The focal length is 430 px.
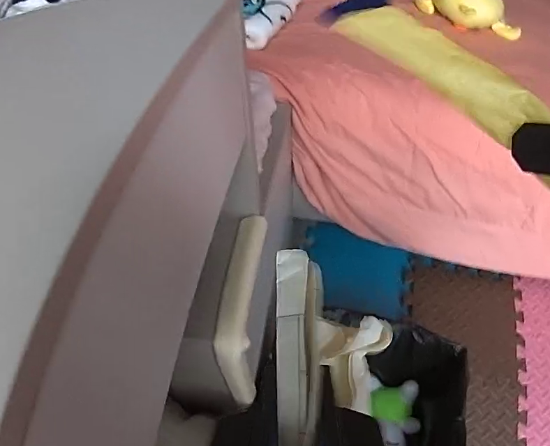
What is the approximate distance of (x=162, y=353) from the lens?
277mm

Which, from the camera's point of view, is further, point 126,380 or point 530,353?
point 530,353

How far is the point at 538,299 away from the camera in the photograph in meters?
0.92

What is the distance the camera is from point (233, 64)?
0.36 meters

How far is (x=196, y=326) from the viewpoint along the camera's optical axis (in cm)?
48.5

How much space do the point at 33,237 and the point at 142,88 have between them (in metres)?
0.11

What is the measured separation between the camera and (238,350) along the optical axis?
0.48 m

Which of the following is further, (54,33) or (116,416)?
(54,33)

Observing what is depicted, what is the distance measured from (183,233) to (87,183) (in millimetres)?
123

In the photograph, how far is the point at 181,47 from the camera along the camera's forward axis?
0.864 ft

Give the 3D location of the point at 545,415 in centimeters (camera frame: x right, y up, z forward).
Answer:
(59.3, -40.3, 73.8)

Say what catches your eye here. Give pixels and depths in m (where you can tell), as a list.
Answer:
- flat beige packet [293,371]
- grey cabinet [17,231]: 0.170 m
- black-lined bin [429,391]: 0.702 m

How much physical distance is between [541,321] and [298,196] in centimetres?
66.2

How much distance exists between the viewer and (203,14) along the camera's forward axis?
29.9 centimetres

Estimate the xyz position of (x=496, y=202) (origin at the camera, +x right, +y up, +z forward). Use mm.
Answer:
(446, 54, 795)

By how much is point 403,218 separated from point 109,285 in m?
0.77

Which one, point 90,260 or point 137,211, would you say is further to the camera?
point 137,211

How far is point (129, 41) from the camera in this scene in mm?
279
